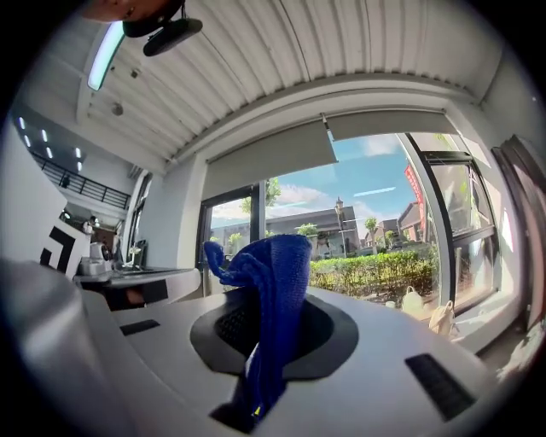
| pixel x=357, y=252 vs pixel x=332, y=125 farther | Pixel x=332, y=125. |
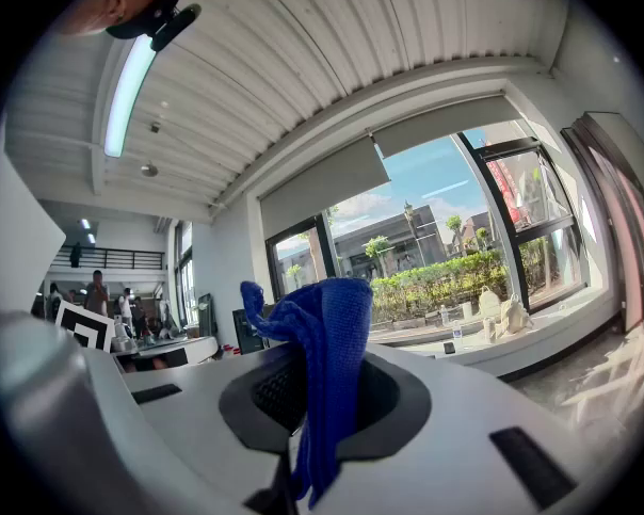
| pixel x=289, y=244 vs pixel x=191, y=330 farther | Pixel x=191, y=330. |
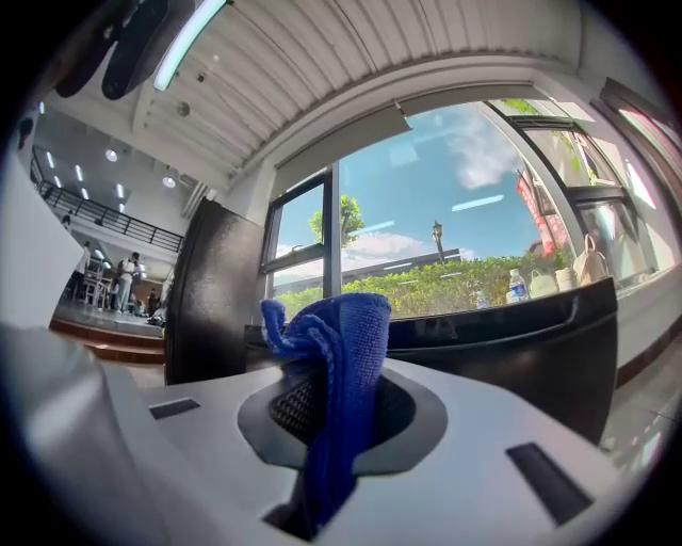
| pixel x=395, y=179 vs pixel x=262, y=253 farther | Pixel x=262, y=253. |
